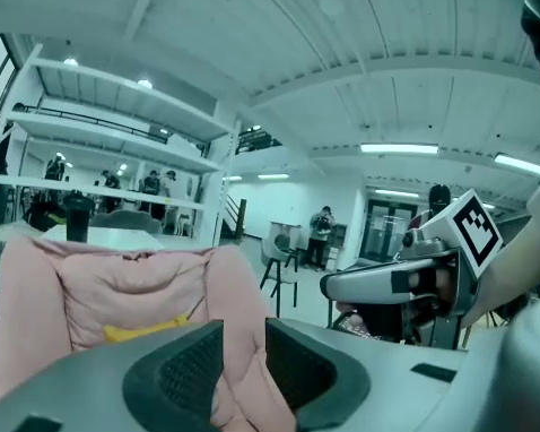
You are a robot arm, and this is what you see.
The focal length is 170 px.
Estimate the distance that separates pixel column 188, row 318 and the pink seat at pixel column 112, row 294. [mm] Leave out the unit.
204

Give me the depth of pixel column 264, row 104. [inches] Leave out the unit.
96.2

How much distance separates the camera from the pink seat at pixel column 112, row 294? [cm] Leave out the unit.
25.0

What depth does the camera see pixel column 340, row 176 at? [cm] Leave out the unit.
469.4

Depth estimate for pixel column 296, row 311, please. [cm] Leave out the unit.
199.4

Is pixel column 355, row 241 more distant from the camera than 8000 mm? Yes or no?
No

